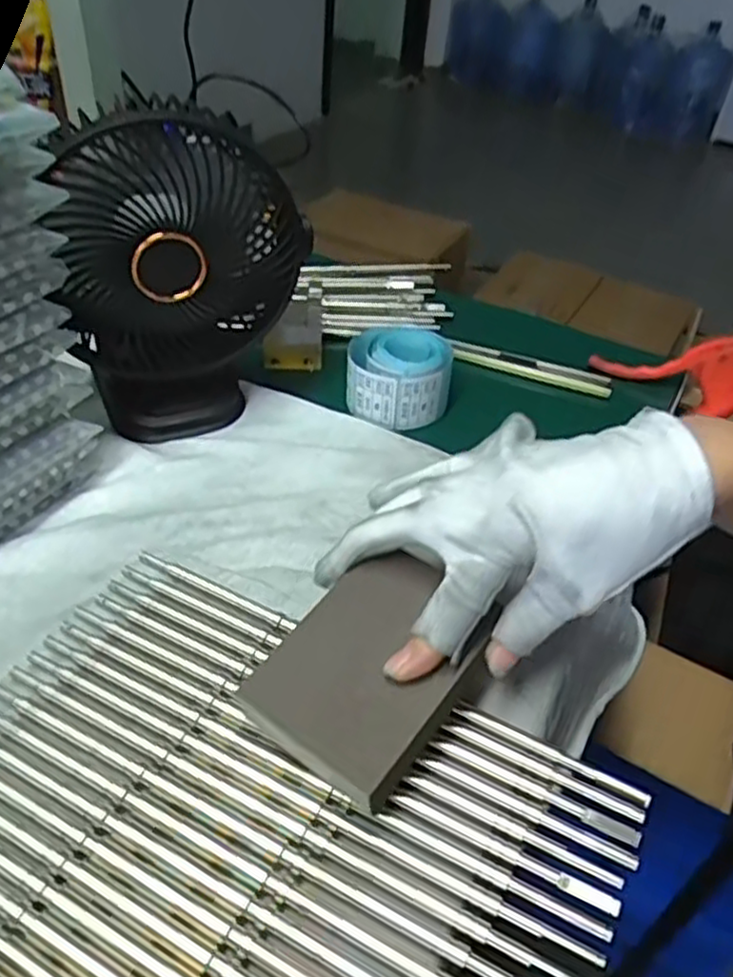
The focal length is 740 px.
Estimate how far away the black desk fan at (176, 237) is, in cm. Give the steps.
Edge pixels: (127, 77), (125, 439)
Physical size: about 21.1 cm
Size in pixels = sqrt((127 - 125)^2 + (439 - 77)^2) = 362 px
Depth = focal length * physical size / size in pixels = 740 * 21.1 / 362 = 43.1 cm
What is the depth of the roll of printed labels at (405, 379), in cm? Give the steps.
Edge pixels: (346, 379), (451, 379)
Physical size: about 6.9 cm
Size in pixels = 451 - 346 = 105 px
Depth = focal length * physical size / size in pixels = 740 * 6.9 / 105 = 48.6 cm
